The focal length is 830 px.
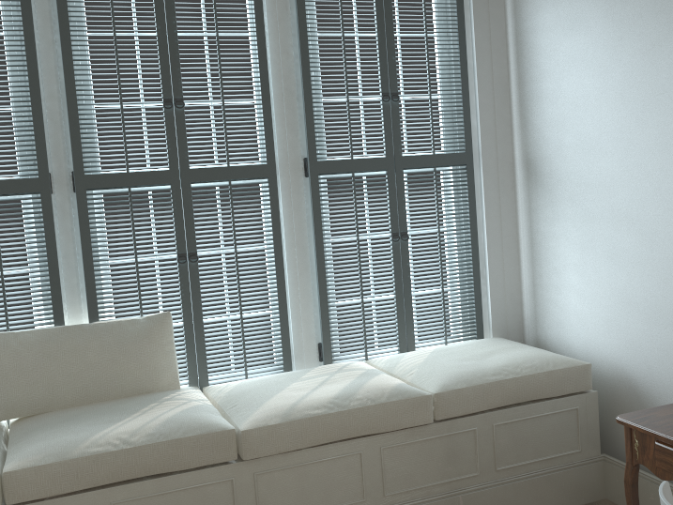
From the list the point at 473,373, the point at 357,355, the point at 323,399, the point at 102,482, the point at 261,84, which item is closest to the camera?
the point at 102,482

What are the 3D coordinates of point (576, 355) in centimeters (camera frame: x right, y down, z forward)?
(114, 49, 387)

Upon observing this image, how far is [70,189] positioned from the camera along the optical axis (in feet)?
11.8

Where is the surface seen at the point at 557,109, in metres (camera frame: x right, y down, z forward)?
(1.03, -0.67, 3.83)

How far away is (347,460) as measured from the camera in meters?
3.21

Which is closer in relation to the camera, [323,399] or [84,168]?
[323,399]

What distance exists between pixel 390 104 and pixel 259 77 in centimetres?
64

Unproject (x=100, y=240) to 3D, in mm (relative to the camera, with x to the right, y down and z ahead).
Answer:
(-992, -50, 3594)

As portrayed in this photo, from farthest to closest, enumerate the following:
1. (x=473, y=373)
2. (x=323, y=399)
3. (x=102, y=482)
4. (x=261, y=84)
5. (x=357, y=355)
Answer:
(x=357, y=355)
(x=261, y=84)
(x=473, y=373)
(x=323, y=399)
(x=102, y=482)

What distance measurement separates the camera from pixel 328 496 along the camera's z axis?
3189mm

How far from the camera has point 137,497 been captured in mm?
2948

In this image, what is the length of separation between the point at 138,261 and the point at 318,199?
85 centimetres

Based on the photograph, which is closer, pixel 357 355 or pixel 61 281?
pixel 61 281

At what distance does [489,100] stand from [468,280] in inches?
36.1

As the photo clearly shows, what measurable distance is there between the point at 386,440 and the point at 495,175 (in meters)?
1.61

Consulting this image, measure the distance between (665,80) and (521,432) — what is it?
5.05 ft

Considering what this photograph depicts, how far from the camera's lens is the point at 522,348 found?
3.79m

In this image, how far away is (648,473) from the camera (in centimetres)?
335

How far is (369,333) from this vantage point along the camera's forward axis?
13.2 ft

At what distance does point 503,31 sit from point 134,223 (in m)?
2.06

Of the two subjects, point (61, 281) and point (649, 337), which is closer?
point (649, 337)

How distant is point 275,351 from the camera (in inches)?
152

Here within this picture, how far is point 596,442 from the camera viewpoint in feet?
11.8
